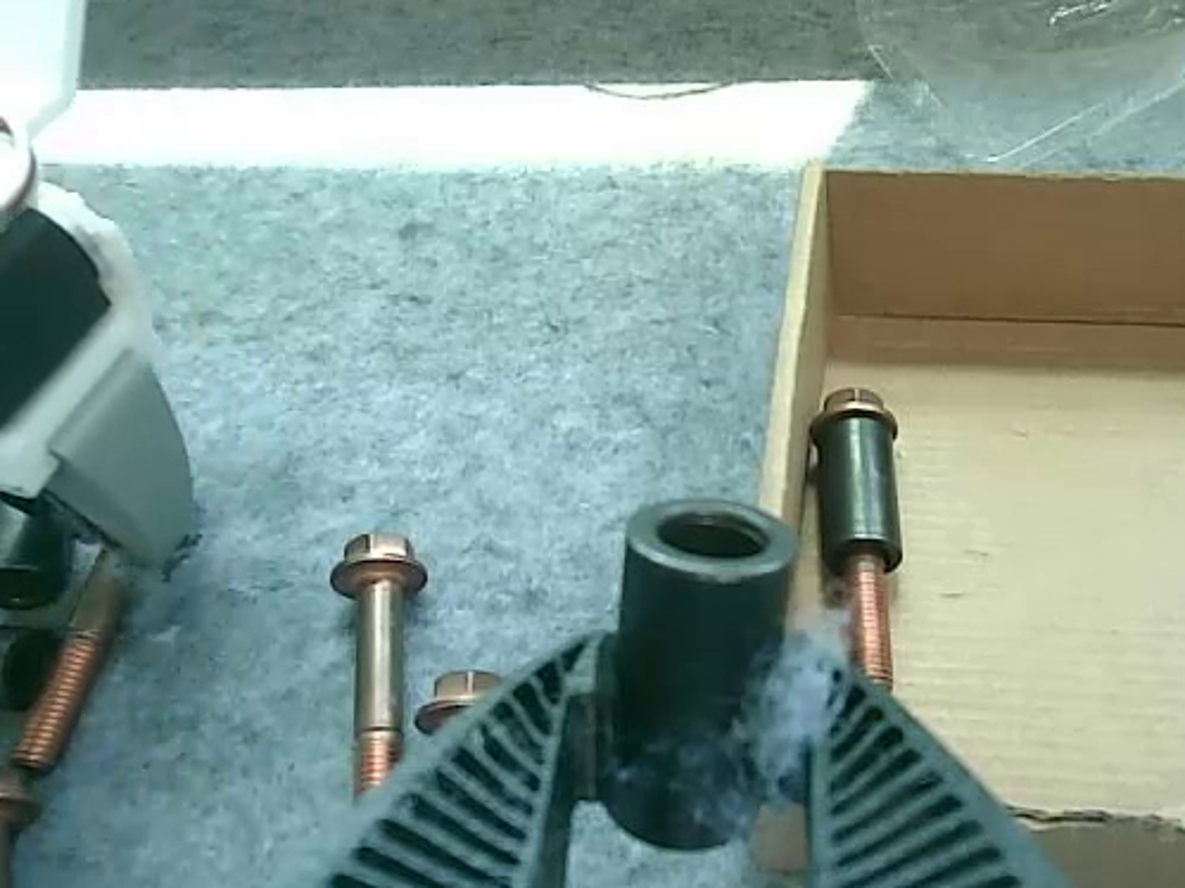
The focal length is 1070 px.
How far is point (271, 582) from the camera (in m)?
0.250
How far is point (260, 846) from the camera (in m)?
0.213
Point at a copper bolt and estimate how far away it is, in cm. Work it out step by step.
Pixel: (100, 601)
Endpoints: (31, 769), (115, 571)
Size in the image = √((115 − 31)² + (769 − 571)²) = 215 px
Actual size ≈ 4.6 cm
Distance from the camera = focal length × actual size / size in the image = 1070 × 4.6 / 215 = 22.9 cm
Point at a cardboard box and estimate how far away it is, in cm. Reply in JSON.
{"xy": [1183, 400], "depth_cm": 27.0}
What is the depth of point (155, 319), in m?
0.307
